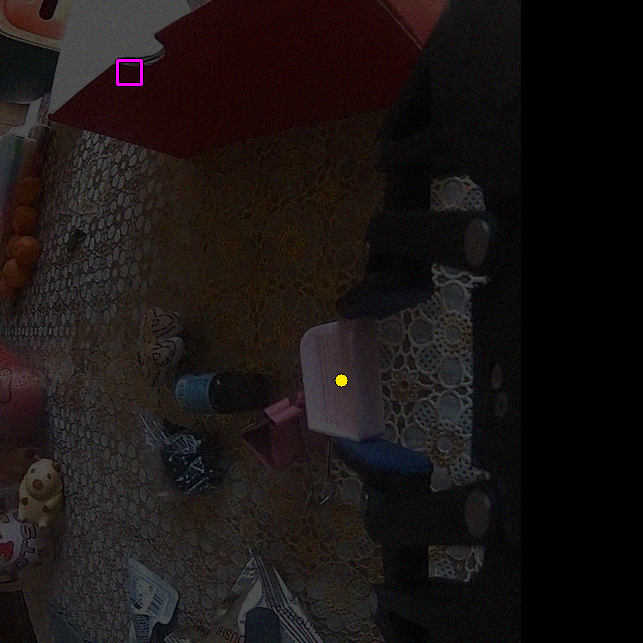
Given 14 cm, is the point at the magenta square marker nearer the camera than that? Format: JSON {"answer": false}
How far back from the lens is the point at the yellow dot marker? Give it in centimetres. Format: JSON {"answer_cm": 13.1}
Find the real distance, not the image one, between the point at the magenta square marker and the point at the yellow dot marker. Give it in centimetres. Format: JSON {"answer_cm": 18.0}
